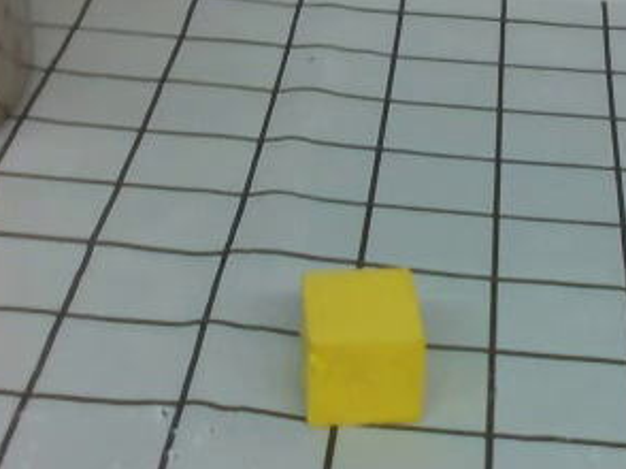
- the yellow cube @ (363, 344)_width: 4 cm
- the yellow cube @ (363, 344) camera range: 39 cm
